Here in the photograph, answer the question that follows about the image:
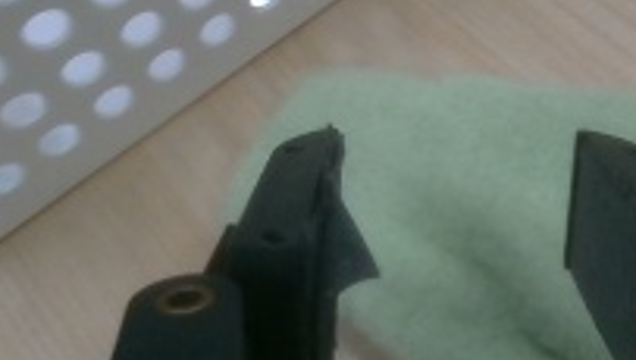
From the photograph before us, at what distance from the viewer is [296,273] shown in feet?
0.239

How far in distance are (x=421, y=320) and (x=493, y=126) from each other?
51 mm

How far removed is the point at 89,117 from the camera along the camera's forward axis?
163mm

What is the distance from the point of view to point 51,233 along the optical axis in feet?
0.597

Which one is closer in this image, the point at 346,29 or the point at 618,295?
the point at 618,295

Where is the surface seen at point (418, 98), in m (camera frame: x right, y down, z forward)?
(0.027, -0.021, 0.177)

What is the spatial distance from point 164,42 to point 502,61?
86 mm

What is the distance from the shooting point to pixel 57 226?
0.599 feet

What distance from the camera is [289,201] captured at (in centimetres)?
8.2

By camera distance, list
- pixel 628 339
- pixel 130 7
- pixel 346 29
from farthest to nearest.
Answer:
1. pixel 346 29
2. pixel 130 7
3. pixel 628 339

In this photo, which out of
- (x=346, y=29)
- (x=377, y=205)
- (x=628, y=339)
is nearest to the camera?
(x=628, y=339)

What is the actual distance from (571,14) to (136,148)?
122 millimetres

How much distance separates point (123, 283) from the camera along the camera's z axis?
0.173 m

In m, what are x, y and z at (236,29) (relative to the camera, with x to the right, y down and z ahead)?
(-0.020, -0.038, 0.172)

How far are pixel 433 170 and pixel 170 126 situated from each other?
0.071 meters

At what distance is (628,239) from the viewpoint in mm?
79

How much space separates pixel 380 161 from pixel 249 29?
4.8cm

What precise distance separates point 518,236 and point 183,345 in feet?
0.365

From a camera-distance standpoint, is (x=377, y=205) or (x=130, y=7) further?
(x=377, y=205)

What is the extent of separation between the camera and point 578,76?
17.0 centimetres

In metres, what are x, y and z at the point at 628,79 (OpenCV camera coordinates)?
(0.080, -0.026, 0.167)

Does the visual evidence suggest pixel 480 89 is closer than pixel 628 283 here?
No

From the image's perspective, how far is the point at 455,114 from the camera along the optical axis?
17.2 cm
